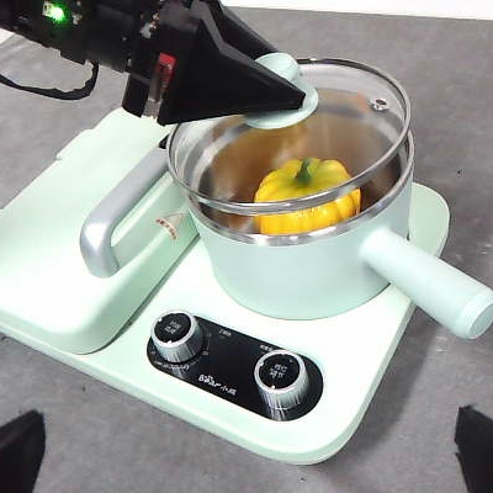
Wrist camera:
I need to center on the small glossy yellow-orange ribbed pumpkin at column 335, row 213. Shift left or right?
To center on the small glossy yellow-orange ribbed pumpkin at column 335, row 213, the arm must translate right.
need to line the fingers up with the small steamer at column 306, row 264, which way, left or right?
In the photo, the small steamer at column 306, row 264 is found to the right of the gripper.
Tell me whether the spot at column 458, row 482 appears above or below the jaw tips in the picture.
In the picture, the spot at column 458, row 482 is below the jaw tips.
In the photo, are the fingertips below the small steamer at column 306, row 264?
Yes.
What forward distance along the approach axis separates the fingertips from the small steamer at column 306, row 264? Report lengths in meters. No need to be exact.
Along the tool axis, the small steamer at column 306, row 264 sits beyond the tool tip by 0.23 meters.
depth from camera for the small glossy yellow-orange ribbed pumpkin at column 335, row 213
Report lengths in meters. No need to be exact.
As far as I can tell, the small glossy yellow-orange ribbed pumpkin at column 335, row 213 is 0.34 meters from the camera.
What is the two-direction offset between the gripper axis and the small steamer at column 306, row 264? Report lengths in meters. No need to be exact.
The sideways and vertical offset from the gripper's axis to the small steamer at column 306, row 264 is 0.04 meters right and 0.04 meters down.
